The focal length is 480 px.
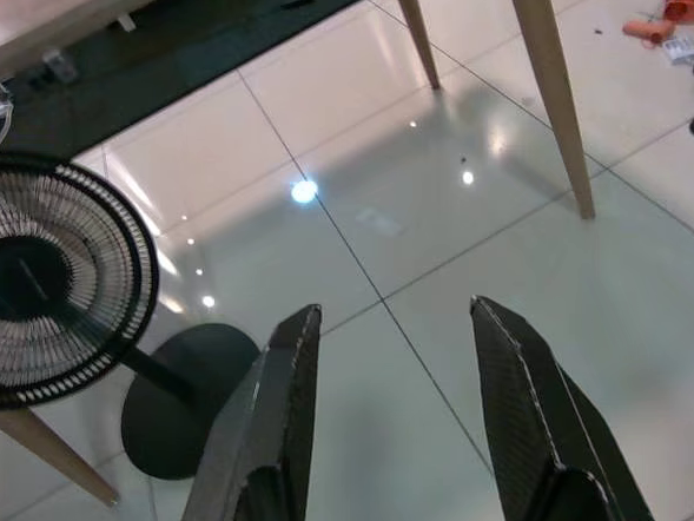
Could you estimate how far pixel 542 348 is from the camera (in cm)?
8.7

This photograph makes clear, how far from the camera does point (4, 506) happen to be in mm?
1034

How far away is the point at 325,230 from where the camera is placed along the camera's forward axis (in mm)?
1206

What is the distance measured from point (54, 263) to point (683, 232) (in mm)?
1059

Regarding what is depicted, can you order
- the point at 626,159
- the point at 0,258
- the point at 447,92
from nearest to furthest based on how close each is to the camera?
the point at 0,258 → the point at 626,159 → the point at 447,92

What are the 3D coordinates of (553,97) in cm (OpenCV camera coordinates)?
(32.2, -25.5, 73.5)

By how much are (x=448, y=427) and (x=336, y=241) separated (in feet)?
1.711

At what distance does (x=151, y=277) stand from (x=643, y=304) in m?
0.824

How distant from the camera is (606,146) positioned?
1.067 meters

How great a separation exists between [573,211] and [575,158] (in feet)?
0.735

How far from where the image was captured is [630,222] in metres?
0.929

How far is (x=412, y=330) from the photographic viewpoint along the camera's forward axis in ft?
3.134

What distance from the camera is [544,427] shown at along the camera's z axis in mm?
70

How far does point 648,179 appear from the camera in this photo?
0.973 meters

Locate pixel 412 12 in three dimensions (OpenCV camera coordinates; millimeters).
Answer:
(149, -559, 1066)

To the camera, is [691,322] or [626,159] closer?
[691,322]

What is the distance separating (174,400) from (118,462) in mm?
171

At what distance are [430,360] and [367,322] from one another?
0.162 metres

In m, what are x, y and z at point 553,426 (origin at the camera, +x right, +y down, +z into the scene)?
(0.030, 0.024, 0.070)

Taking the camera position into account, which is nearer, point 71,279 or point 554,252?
point 71,279

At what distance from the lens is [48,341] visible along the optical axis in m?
0.669

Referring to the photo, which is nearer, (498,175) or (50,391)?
(50,391)

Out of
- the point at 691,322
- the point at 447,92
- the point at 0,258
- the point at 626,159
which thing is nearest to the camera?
the point at 0,258
